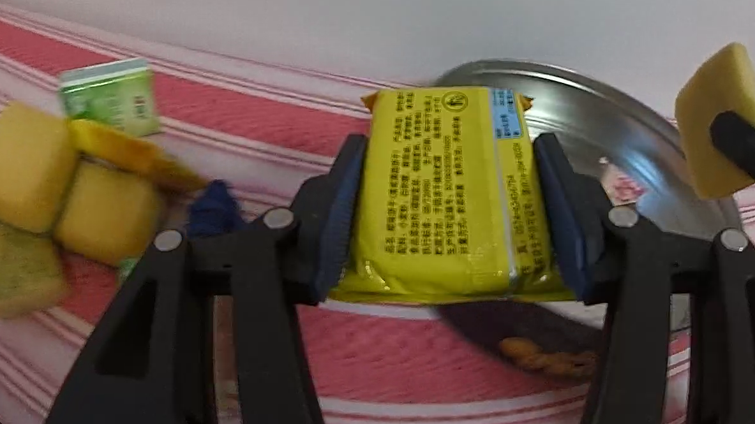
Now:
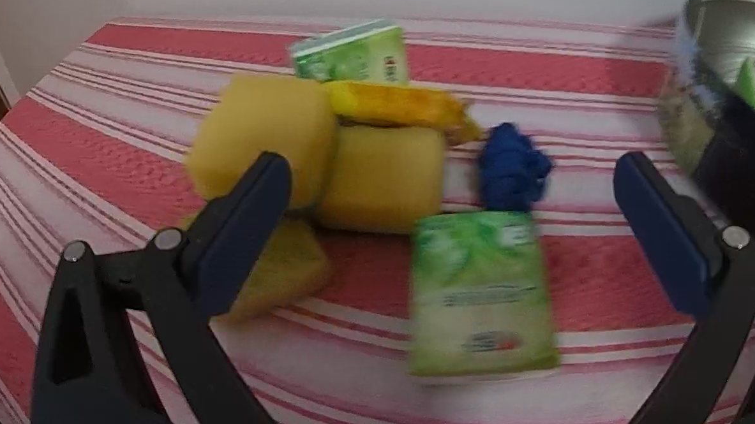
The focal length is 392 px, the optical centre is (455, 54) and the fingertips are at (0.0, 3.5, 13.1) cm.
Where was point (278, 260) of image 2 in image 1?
[28, 271]
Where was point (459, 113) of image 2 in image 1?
[166, 169]
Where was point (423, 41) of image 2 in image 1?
[190, 76]
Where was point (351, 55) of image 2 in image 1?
[106, 92]
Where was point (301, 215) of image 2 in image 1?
[45, 236]
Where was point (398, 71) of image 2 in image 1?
[147, 109]
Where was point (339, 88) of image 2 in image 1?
[82, 127]
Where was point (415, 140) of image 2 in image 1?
[130, 187]
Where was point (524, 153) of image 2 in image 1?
[224, 215]
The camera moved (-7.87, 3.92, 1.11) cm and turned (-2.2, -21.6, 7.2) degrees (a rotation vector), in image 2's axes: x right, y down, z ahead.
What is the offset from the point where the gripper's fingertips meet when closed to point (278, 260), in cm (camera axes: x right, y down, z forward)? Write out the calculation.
In image 1: (28, 271)
Lens distortion: too large to triangulate
Depth by eye ≈ 14.5 cm
Right of the camera ≈ -7.9 cm
Down from the camera ≈ 9.2 cm
From the fingertips = (right, down, depth) − fingertips = (-7.9, 9.2, 14.5) − (0.0, 3.5, 13.1) = (-7.9, 5.7, 1.4) cm
Would closing now pinch that exact spot? no
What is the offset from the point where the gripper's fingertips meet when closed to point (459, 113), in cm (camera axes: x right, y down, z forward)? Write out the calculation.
In image 1: (166, 169)
Lens distortion: too large to triangulate
Depth by eye ≈ 19.9 cm
Right of the camera = (x − centre x) × depth / focal length = (459 − 455) × 19.9 / 392 = 0.2 cm
Down from the camera = (y − centre y) × depth / focal length = (113 − 54) × 19.9 / 392 = 3.0 cm
From the fingertips = (right, down, depth) − fingertips = (0.2, 3.0, 19.9) − (0.0, 3.5, 13.1) = (0.2, -0.5, 6.8) cm
Would closing now pinch that exact spot? no
